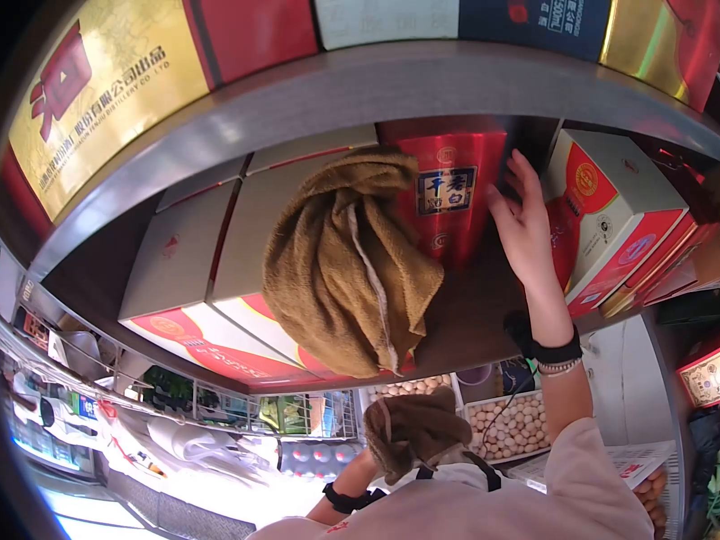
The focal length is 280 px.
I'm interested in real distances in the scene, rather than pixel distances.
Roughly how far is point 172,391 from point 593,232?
66.5 cm

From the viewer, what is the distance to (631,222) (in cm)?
15.3

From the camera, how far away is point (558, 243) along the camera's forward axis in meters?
0.279

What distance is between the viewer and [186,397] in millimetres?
385

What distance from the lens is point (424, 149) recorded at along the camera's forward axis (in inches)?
10.07

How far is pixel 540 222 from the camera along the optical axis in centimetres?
21.8

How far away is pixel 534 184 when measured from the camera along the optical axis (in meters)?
0.227

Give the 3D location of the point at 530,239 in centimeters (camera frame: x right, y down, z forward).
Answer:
(15.5, -2.9, 21.8)

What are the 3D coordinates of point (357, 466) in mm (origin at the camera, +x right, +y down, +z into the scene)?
(-16, 284, 332)

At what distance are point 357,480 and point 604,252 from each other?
439 millimetres

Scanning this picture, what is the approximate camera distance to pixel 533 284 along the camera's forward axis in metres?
0.226

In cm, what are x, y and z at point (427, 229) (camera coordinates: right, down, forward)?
(8.8, -5.4, 35.4)

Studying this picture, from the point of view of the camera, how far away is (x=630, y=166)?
174mm

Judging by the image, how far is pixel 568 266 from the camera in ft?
0.873

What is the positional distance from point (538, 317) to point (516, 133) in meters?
0.280
